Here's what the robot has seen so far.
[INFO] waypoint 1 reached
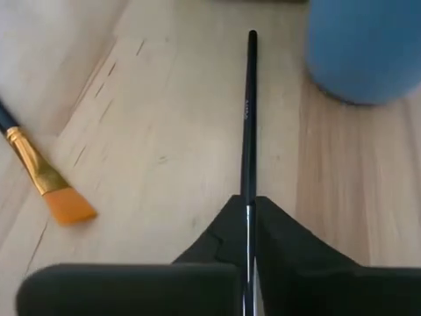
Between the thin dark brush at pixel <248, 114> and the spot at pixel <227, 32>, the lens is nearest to the thin dark brush at pixel <248, 114>.
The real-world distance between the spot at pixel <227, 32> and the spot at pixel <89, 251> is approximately 4.2 inches.
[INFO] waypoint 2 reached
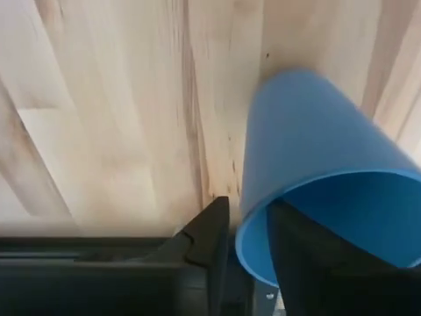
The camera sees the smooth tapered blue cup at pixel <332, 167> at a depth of 3.7 inches.
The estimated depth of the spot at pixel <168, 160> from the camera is 9.9 inches.
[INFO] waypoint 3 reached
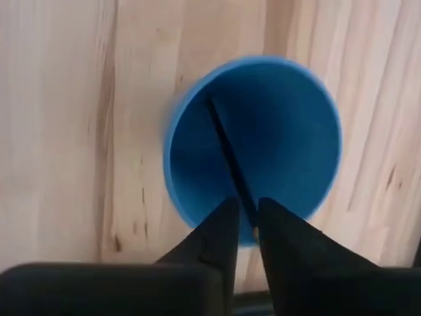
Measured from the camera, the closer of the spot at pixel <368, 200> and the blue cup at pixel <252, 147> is the blue cup at pixel <252, 147>.
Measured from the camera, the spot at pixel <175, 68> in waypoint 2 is 7.8 inches away.
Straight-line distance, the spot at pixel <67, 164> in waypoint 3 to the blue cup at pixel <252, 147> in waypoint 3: 5.4 inches.
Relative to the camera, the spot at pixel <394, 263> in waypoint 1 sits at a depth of 3.3 inches.
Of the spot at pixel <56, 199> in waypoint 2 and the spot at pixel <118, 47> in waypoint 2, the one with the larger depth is the spot at pixel <56, 199> in waypoint 2.
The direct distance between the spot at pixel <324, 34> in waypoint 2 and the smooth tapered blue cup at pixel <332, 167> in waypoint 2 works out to 4.8 inches.
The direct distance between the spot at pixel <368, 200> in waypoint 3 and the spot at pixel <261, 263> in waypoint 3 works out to 5.6 inches.
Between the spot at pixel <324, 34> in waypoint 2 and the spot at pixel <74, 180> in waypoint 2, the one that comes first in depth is the spot at pixel <324, 34> in waypoint 2.
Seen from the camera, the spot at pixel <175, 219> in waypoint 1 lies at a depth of 3.8 inches.
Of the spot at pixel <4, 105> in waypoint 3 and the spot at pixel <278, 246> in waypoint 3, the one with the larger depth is the spot at pixel <4, 105> in waypoint 3.
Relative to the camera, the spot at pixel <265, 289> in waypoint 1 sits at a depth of 3.2 inches.
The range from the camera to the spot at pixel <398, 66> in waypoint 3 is 11.1 inches.
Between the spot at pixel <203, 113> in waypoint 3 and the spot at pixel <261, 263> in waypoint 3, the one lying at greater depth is the spot at pixel <261, 263> in waypoint 3.
